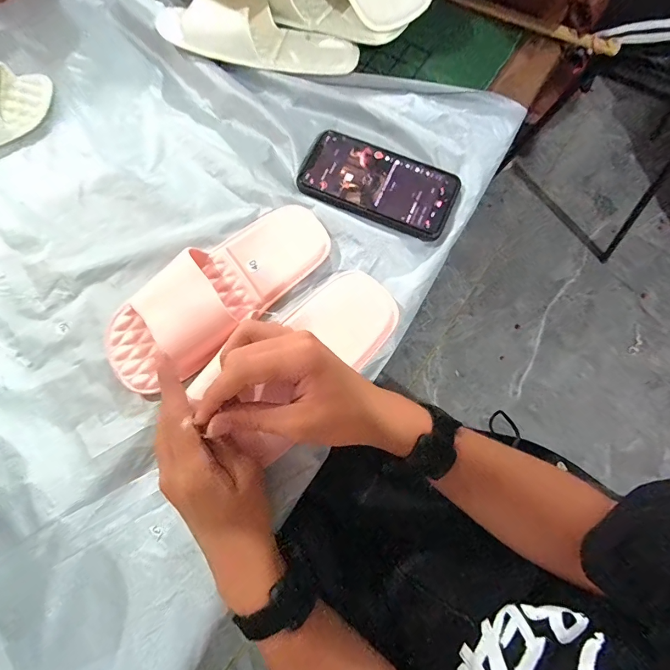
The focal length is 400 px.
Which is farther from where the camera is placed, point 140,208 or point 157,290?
point 140,208

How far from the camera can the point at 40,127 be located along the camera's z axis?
1.521 ft

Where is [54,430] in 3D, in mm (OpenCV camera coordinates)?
(-256, 87, 365)

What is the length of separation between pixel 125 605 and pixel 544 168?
1.399 m

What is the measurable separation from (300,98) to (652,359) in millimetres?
1106

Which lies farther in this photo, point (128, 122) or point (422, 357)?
point (422, 357)

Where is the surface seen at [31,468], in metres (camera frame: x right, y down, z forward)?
(-0.268, 0.118, 0.354)

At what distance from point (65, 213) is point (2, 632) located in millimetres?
386

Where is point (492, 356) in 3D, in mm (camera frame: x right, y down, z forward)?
(419, 56, 1062)

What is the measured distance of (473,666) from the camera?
1.061ft

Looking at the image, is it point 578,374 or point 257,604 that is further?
point 578,374

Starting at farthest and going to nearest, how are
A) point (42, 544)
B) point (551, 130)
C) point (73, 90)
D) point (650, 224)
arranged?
point (551, 130), point (650, 224), point (73, 90), point (42, 544)

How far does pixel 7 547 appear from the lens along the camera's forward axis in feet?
1.107

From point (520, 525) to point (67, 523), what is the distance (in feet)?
1.247

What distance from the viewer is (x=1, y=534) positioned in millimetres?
340

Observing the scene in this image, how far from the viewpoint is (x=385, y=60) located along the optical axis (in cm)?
47.2

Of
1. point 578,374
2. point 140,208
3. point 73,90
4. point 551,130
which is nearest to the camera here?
point 140,208

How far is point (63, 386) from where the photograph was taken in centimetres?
37.9

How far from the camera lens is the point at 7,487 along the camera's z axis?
34.7 cm

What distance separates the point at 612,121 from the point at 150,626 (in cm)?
169.7

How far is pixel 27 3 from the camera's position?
521mm

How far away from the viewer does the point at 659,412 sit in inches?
39.36

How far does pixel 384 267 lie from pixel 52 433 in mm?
345
